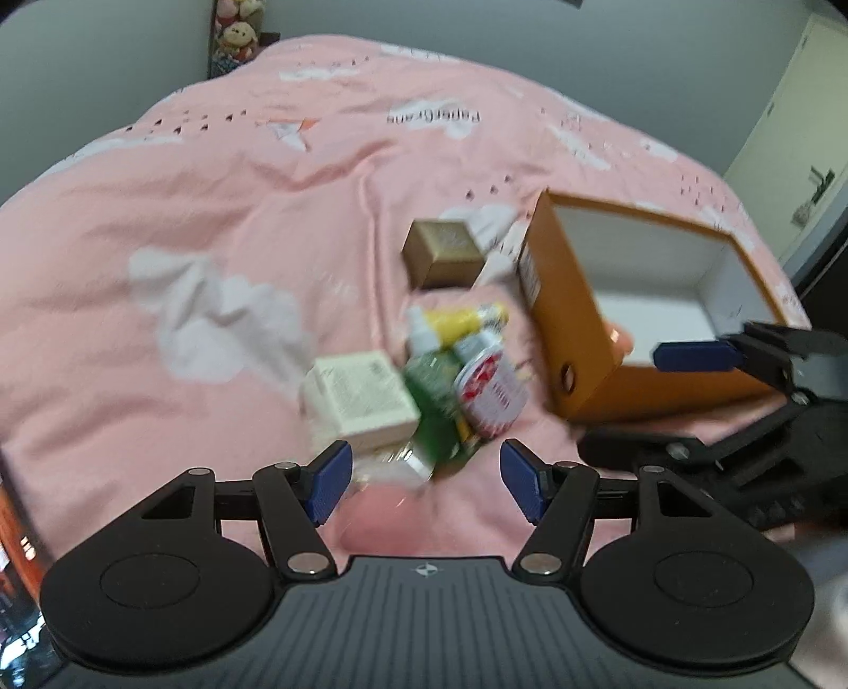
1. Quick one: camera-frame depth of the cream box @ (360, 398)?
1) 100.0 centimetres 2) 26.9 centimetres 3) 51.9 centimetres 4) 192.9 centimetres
2)
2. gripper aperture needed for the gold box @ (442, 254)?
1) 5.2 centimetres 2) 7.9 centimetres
2)
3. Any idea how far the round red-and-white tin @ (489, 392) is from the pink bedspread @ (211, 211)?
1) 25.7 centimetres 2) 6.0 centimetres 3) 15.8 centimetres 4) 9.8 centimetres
1)
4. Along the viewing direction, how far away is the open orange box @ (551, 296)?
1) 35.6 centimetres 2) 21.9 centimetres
1)
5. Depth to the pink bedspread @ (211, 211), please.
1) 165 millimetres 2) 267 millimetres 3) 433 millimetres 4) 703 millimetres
2)
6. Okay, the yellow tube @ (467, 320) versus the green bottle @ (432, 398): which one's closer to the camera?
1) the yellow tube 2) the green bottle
2)
